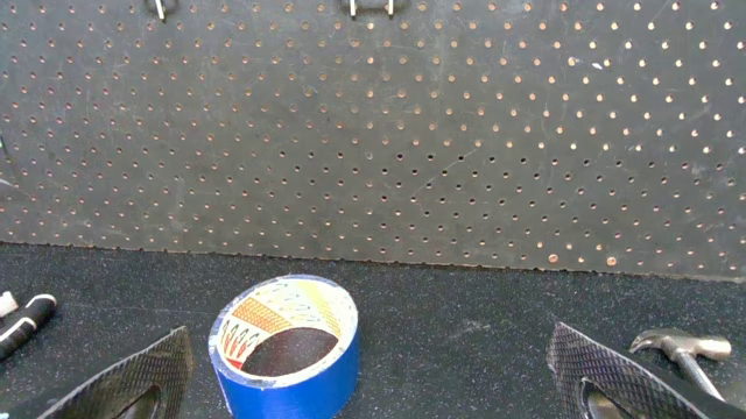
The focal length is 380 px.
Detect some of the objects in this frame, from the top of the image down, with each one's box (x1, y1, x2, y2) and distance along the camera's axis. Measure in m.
1. black pegboard: [0, 0, 746, 278]; 0.301 m
2. blue tape roll: [209, 275, 359, 419]; 0.278 m
3. black handled tool: [0, 294, 56, 361]; 0.285 m
4. metal claw hammer: [629, 328, 731, 400]; 0.255 m

